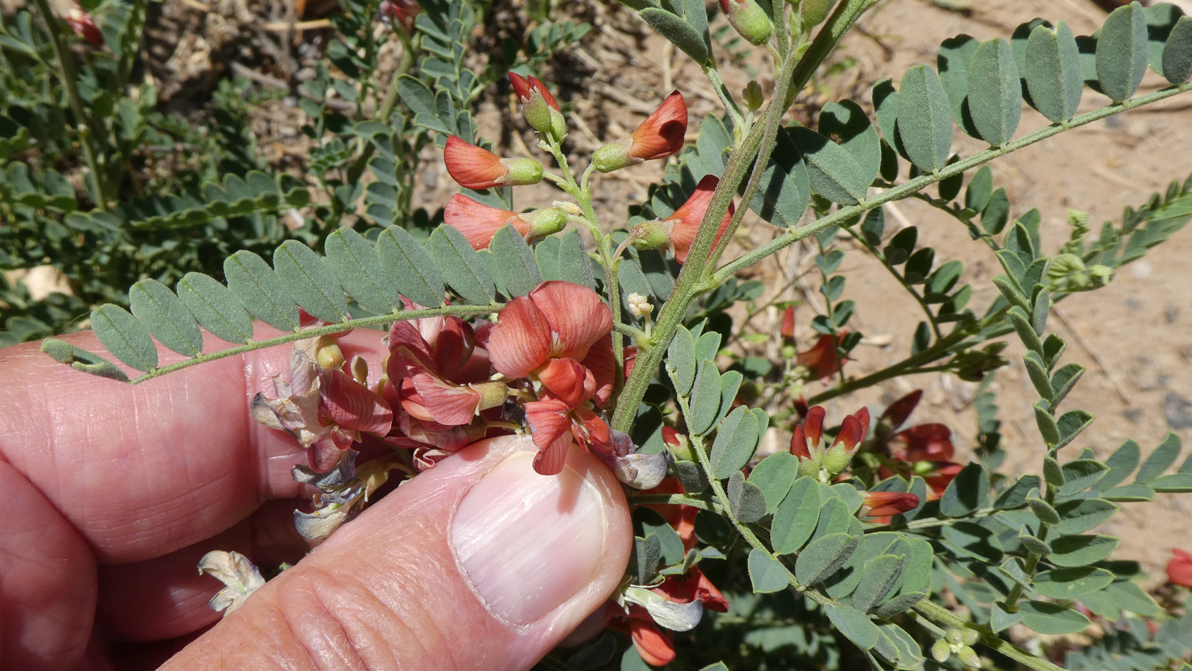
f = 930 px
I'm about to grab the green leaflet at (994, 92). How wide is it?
0.2 in
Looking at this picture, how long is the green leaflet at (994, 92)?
0.4 in
